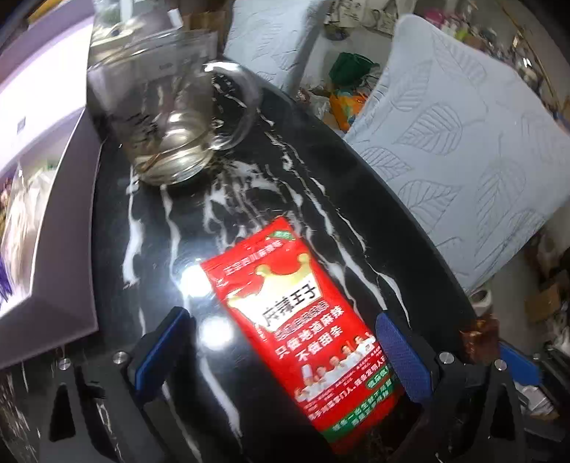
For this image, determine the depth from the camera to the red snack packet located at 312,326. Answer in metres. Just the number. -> 0.103
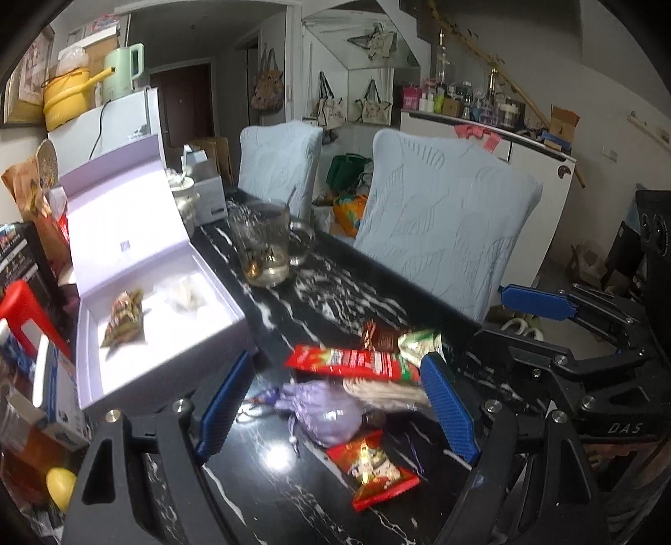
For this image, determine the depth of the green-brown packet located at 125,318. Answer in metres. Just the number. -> 0.256
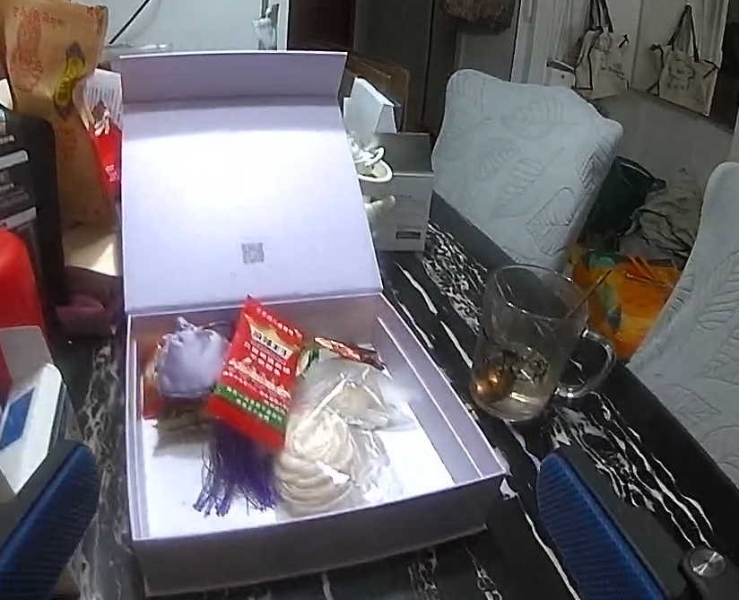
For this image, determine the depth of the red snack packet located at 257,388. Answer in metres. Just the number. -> 0.362
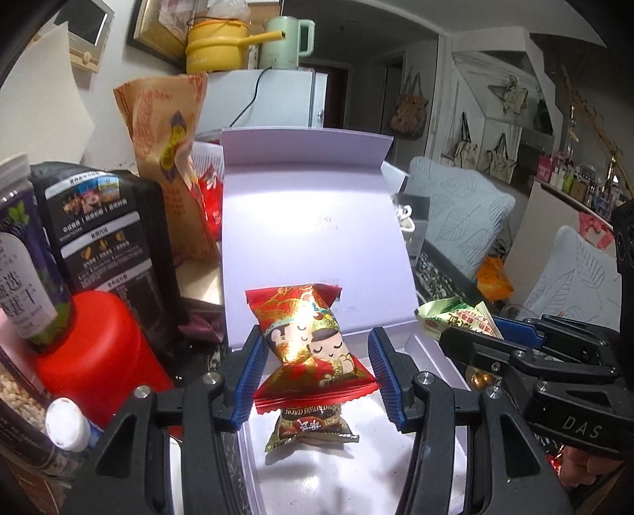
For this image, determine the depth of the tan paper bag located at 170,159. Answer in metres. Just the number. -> 0.168
